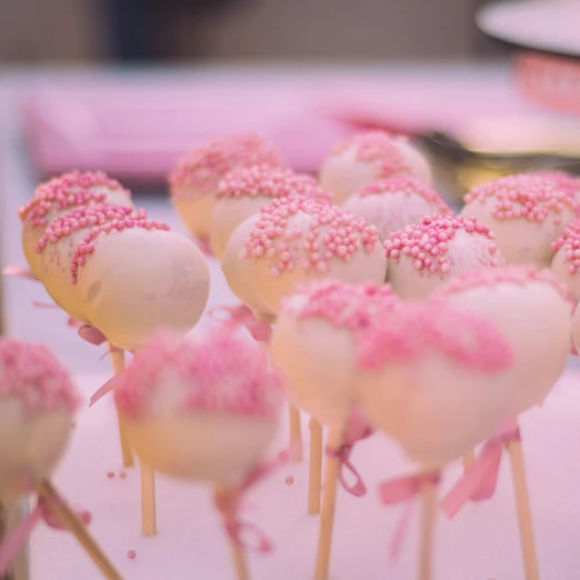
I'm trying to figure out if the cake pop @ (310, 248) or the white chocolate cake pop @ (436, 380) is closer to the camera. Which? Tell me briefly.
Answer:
The nearer one is the white chocolate cake pop.
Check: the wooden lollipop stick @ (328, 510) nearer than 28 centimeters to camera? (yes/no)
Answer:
No.
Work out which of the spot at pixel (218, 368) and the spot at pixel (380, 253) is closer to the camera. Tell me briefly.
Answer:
The spot at pixel (218, 368) is nearer the lens.
